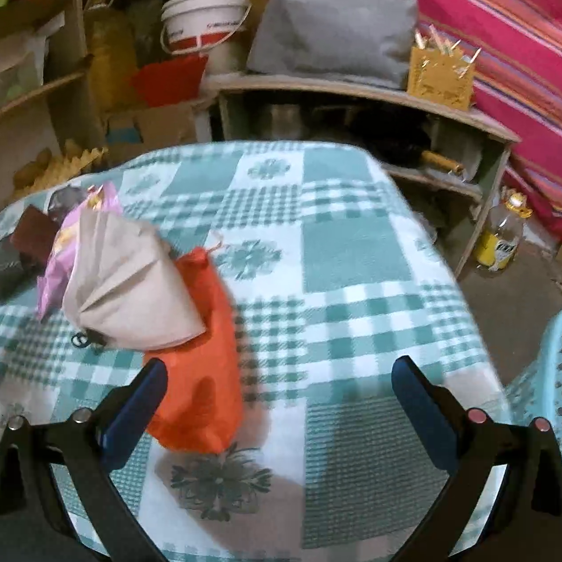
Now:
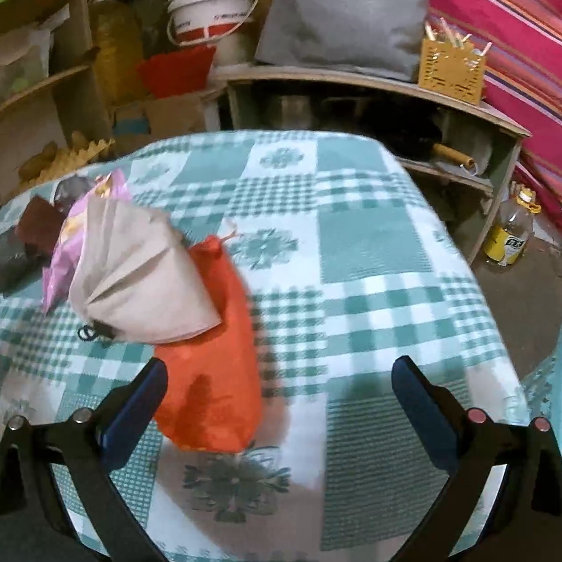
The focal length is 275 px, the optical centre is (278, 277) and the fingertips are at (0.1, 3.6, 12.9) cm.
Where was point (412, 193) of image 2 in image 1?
[396, 202]
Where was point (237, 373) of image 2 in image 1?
[221, 379]
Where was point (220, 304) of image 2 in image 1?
[205, 313]
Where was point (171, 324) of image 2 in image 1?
[159, 332]
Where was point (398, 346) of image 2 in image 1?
[377, 353]
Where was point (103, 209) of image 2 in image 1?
[94, 221]
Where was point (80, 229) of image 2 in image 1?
[73, 240]
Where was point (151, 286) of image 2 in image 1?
[140, 296]
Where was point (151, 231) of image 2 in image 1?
[140, 244]
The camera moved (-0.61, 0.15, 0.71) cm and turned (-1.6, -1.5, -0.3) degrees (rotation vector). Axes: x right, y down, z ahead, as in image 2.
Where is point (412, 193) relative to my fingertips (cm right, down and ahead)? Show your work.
Same point in image 1: (396, 202)
Lens distortion: too large to triangulate
Depth by eye ≈ 23.7 cm
Right of the camera ≈ 13.2 cm
Down from the camera ≈ -8.3 cm
From the fingertips = (right, down, depth) − fingertips = (13.2, -8.3, 23.7) − (0.1, 3.6, 12.9) = (13.1, -11.9, 10.8) cm
If I closed now, would that point be between the fingertips? no
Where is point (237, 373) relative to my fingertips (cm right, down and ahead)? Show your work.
Same point in image 1: (221, 379)
Lens distortion: small
Without the rotation = (221, 379) rotated by (1.6, 1.5, 0.3) degrees = (228, 370)
Shift in x = 228 − 237 = -9 px, too small to triangulate
Depth by eye ≈ 12.5 cm
Right of the camera ≈ -2.0 cm
Down from the camera ≈ 4.6 cm
From the fingertips = (right, down, depth) − fingertips = (-2.0, 4.6, 12.5) − (0.1, 3.6, 12.9) = (-2.1, 1.0, -0.4) cm
If I closed now, would that point be between the fingertips? maybe
